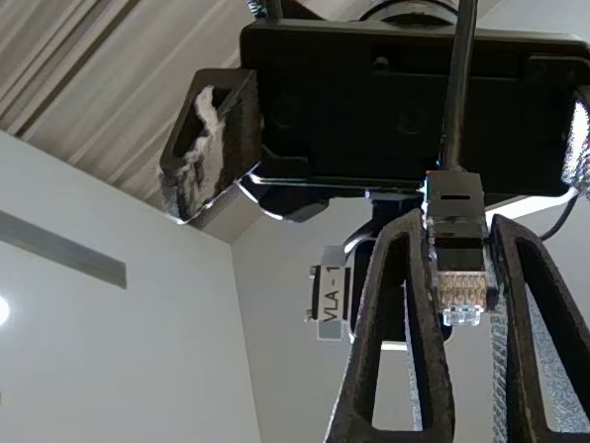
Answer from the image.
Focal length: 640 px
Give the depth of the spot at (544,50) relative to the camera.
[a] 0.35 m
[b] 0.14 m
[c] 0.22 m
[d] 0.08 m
c
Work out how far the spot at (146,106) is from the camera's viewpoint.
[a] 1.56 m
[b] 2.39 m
b
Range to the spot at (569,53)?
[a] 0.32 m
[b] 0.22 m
b
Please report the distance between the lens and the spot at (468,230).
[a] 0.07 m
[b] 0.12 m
b
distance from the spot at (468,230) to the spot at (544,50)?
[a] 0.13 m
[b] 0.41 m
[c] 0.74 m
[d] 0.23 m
a
